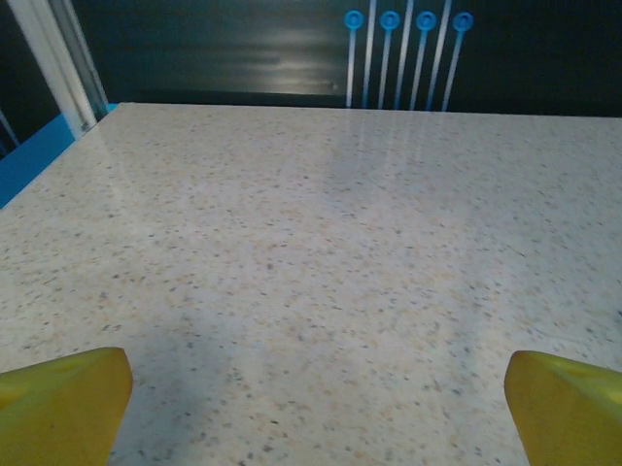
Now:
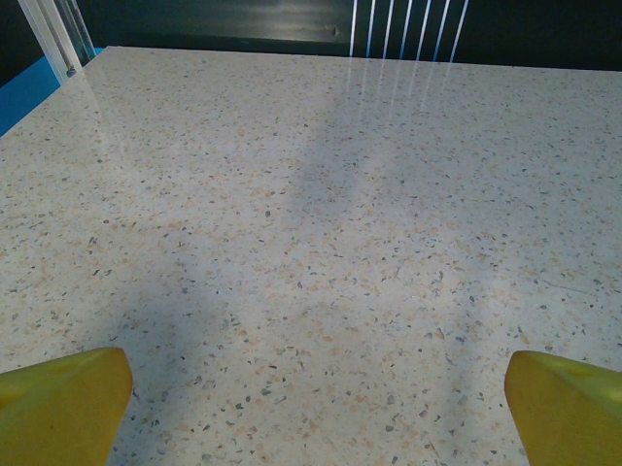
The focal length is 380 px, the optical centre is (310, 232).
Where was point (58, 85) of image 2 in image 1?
[74, 141]
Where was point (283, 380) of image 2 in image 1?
[284, 435]
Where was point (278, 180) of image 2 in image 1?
[279, 232]
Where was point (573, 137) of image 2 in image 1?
[562, 183]
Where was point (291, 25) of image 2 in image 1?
[291, 80]
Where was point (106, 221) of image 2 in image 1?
[116, 276]
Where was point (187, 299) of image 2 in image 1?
[192, 354]
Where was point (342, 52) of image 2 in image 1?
[340, 104]
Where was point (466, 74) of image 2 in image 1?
[457, 123]
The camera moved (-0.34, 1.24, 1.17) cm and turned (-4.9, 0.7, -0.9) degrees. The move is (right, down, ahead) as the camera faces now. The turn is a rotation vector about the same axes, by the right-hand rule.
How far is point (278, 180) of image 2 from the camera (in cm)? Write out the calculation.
Same point in image 1: (279, 232)
Lens distortion: small
Without the rotation = (279, 232) rotated by (4.9, -0.7, 0.9) degrees = (274, 199)
Disparity in y = 199 − 180 = 19 px
Pixels from centre = 199 − 232 = -33 px
Depth = (focal length × move down − pixels from centre × move ahead) ÷ disparity = (380 × 1.24 − (-33) × 1.17) ÷ 19 = (471.2 − (-38.61)) ÷ 19 = 509.81 ÷ 19 = 26.8 cm
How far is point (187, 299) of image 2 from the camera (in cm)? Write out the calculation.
Same point in image 1: (192, 354)
Lens distortion: small
Without the rotation = (192, 354) rotated by (4.9, -0.7, 0.9) degrees = (188, 318)
Disparity in y = 318 − 299 = 19 px
Pixels from centre = 318 − 232 = 86 px
Depth = (focal length × move down − pixels from centre × move ahead) ÷ disparity = (380 × 1.24 − 86 × 1.17) ÷ 19 = (471.2 − 100.62) ÷ 19 = 370.58 ÷ 19 = 19.5 cm
